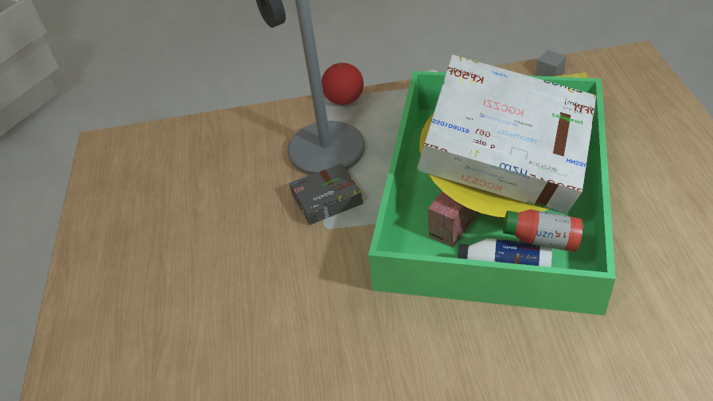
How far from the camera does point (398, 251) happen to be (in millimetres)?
974

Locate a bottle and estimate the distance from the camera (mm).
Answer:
(544, 229), 862 mm

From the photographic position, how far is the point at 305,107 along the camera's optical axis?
123.1cm

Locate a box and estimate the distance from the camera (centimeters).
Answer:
[510,134], 91.7 centimeters

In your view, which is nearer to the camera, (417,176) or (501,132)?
(501,132)

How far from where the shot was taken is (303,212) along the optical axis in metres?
1.04

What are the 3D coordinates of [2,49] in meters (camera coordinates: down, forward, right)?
(-0.444, 2.029, -1.040)

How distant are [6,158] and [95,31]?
28.79 inches

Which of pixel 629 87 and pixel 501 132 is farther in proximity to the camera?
pixel 629 87

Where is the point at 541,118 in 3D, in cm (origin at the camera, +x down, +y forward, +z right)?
(-11.1, 93.6, 25.1)

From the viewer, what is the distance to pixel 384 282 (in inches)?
36.07

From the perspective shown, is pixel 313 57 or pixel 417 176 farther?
pixel 417 176

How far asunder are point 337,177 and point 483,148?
0.824 ft

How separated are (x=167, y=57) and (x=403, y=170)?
168.5 centimetres

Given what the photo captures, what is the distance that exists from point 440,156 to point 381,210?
0.11 metres

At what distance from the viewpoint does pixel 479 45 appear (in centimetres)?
237.3

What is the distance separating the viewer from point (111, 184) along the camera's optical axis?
1134 millimetres

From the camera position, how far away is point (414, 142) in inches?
44.56

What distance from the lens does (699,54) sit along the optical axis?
2.22 metres
